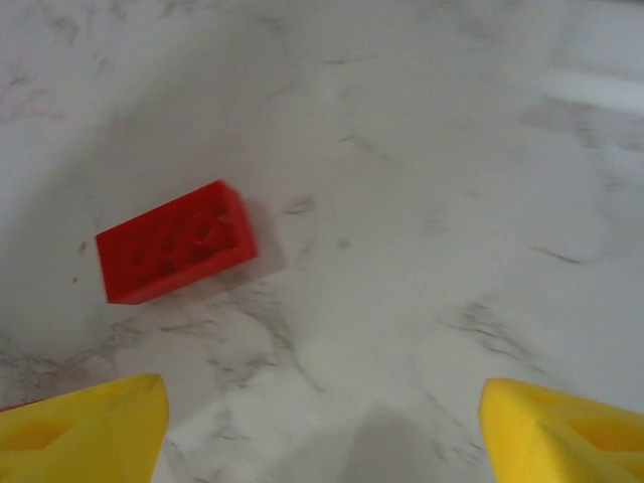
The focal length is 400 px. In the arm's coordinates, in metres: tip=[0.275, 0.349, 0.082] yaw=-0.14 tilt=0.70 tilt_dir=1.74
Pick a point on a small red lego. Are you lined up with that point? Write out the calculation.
Small red lego: pixel (197, 235)
Going straight down, the gripper lands at: (366, 373)
Error right in the picture ≈ -0.066 m
Error up in the picture ≈ 0.054 m
Picture right, in the arm's axes = (cos(yaw), sin(yaw)) = (cos(-0.14), sin(-0.14)) = (0.990, -0.140)
Picture up, in the arm's axes = (-sin(yaw), cos(yaw)) = (0.140, 0.990)
Move = error right × picture right + error up × picture up = -0.066 × (0.990, -0.140) + 0.054 × (0.140, 0.990) = (-0.058, 0.063) m
Goal = tip + move = (0.275, 0.349) + (-0.058, 0.063) = (0.217, 0.412) m
Distance to move = √((-0.058)² + 0.063²) = 0.086 m
Lined up (within 0.02 m)? 0.086 ≥ 0.02, so no
